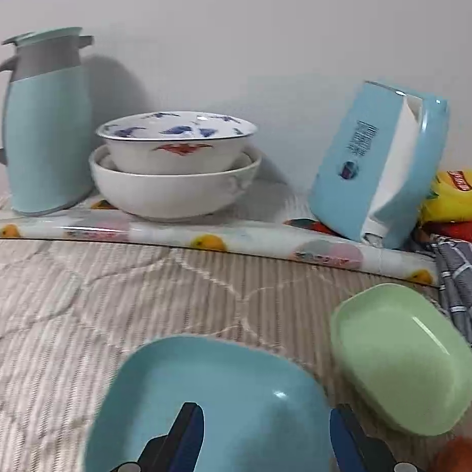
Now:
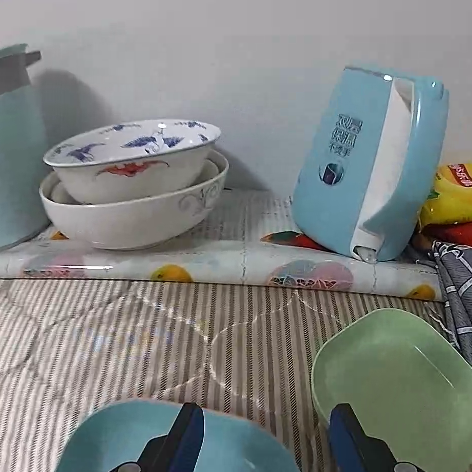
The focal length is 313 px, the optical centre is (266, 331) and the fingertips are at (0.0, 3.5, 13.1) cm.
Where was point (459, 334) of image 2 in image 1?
[452, 312]
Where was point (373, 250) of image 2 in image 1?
[380, 237]
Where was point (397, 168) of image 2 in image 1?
[404, 170]
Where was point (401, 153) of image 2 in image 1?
[408, 158]
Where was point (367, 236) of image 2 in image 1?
[375, 225]
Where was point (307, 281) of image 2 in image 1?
[325, 257]
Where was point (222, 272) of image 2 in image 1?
[253, 244]
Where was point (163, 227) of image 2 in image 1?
[202, 203]
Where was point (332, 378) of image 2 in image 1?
[345, 337]
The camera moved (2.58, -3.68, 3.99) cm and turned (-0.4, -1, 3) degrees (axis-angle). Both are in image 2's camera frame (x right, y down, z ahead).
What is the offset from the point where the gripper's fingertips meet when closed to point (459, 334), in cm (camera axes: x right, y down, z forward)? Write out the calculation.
Match in image 1: (452, 312)
Lens distortion: too large to triangulate
Estimated depth ≈ 26.3 cm
Right of the camera ≈ 18.7 cm
Down from the camera ≈ 0.3 cm
Offset = (right, down, depth) - fingertips = (18.7, 0.3, 26.3) - (0.0, 3.5, 13.1) = (18.7, -3.2, 13.2) cm
If I closed now, would that point be between the fingertips? no
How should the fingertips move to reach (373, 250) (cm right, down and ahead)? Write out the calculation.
Match in image 1: (380, 237)
Lens distortion: too large to triangulate
Estimated depth ≈ 29.3 cm
Right of the camera ≈ 10.6 cm
Down from the camera ≈ -8.1 cm
Offset = (right, down, depth) - fingertips = (10.6, -8.1, 29.3) - (0.0, 3.5, 13.1) = (10.6, -11.6, 16.2) cm
If I closed now, would that point be between the fingertips? no
